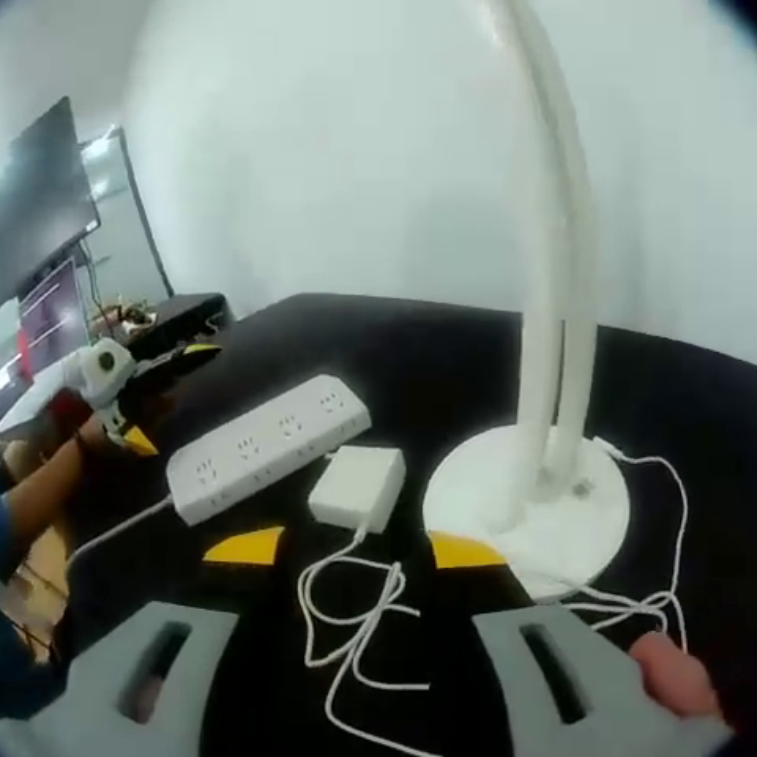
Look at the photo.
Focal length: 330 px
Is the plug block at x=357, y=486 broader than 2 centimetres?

yes

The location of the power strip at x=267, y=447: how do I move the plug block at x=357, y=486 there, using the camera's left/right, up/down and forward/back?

7.9 centimetres left, 1.5 centimetres up, 6.0 centimetres forward

